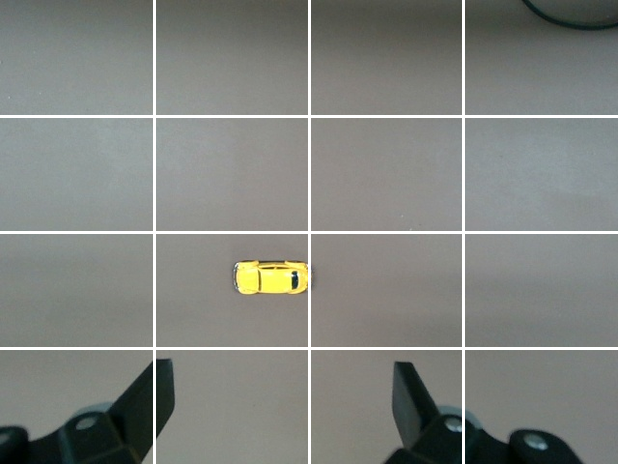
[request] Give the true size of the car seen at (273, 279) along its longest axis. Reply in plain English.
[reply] The object referred to as the car seen at (273, 279) is roughly 0.111 metres long.
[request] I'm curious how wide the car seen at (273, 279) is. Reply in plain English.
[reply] The breadth of the car seen at (273, 279) is about 0.045 metres.
